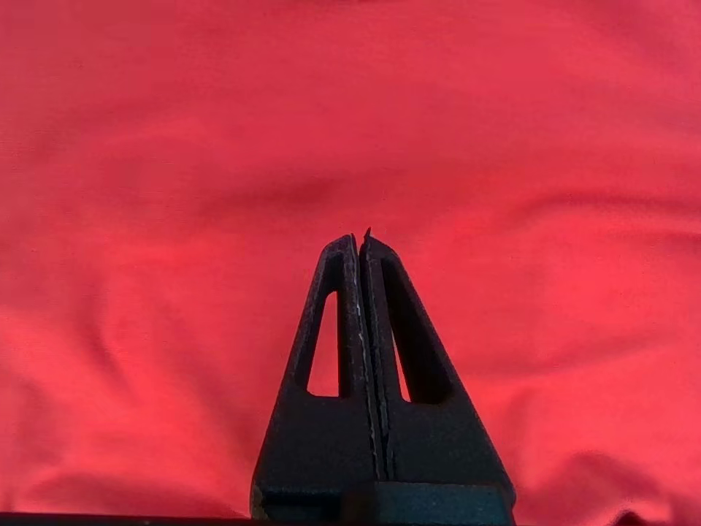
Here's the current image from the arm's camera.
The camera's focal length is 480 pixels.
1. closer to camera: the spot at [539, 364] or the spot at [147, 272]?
the spot at [147, 272]
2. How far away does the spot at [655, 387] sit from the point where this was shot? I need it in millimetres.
196 mm
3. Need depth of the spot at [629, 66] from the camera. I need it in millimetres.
173 mm
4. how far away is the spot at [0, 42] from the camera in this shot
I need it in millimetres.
134 mm
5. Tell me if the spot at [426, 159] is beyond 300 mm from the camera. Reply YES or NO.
NO
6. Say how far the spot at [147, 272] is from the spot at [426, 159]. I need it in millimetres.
105 mm
